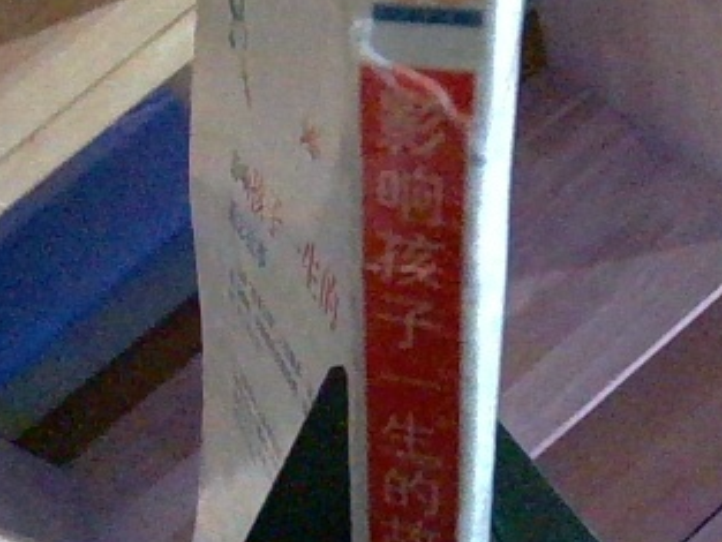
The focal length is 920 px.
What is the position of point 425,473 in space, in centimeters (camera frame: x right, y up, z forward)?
(0.4, -1.4, 6.4)

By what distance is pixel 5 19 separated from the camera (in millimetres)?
300

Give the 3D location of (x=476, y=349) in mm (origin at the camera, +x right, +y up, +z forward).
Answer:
(7, -5, 61)

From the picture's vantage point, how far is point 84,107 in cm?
29.7

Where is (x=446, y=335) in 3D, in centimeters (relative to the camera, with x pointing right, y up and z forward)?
(0.5, -0.4, 6.1)

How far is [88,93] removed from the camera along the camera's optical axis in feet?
0.970

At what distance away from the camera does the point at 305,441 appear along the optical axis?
0.087 meters

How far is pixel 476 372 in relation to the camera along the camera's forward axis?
6.1cm

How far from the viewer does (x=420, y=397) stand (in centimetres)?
6.2

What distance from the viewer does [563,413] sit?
2.608 ft

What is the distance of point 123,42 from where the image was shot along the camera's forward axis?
0.959 ft

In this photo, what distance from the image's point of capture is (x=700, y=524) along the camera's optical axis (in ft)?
2.960
